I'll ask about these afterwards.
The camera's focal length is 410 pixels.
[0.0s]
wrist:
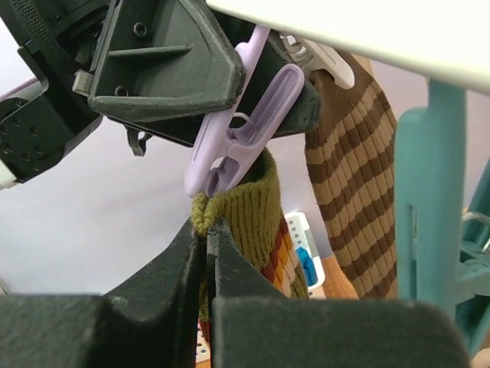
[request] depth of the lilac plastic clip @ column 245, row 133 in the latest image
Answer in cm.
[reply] 15.2 cm
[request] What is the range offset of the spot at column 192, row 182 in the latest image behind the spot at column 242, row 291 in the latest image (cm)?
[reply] 6.2 cm
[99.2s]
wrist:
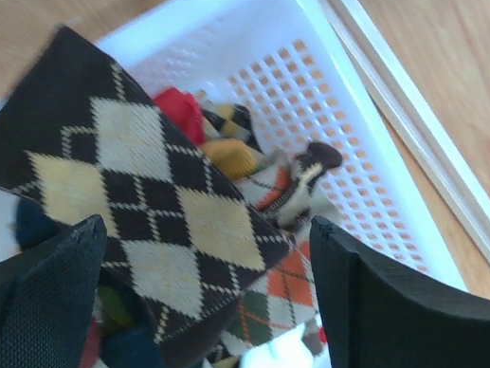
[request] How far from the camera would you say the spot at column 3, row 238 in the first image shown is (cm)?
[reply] 78.3 cm
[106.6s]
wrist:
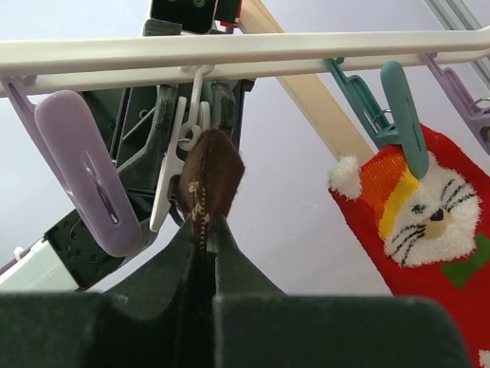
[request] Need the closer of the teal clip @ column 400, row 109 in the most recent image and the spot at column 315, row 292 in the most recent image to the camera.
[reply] The teal clip @ column 400, row 109 in the most recent image
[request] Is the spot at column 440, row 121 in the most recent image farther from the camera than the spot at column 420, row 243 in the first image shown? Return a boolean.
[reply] True
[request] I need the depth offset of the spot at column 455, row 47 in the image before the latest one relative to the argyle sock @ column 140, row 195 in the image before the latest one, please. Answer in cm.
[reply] 27.1 cm
